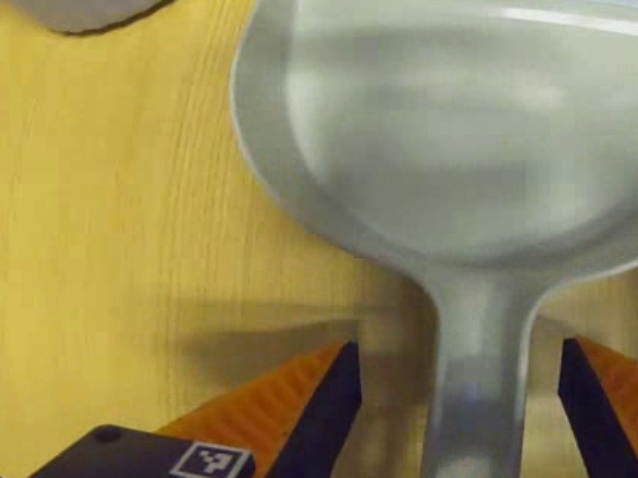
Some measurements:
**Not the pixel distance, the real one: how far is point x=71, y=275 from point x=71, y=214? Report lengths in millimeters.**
Somewhere around 34 mm.

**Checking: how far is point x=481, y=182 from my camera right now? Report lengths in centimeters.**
Looks like 17.7 cm.

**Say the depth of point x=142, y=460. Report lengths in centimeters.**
8.7 cm.

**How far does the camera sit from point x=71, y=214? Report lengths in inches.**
The depth is 8.9 in.

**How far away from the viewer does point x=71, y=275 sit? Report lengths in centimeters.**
Maybe 22.2 cm.

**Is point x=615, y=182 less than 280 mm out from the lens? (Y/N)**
Y

